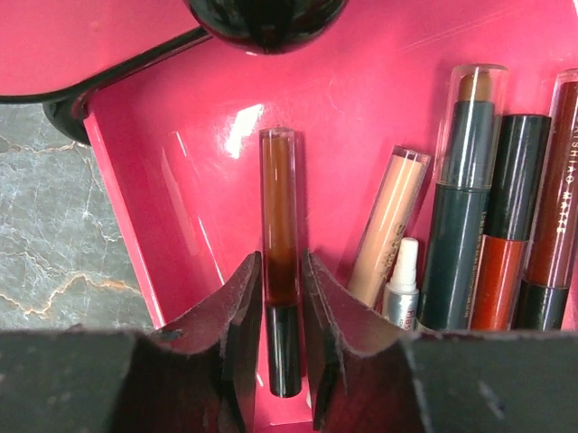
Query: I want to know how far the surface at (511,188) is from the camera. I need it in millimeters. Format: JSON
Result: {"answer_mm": 120}
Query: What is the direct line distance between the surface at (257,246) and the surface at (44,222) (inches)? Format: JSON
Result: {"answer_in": 8.0}
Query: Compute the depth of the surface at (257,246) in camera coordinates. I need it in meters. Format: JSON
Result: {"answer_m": 0.156}
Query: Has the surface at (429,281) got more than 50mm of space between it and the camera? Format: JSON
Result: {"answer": true}
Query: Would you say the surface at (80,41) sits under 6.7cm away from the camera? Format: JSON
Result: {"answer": false}
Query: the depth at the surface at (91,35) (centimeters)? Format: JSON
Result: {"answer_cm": 8.9}
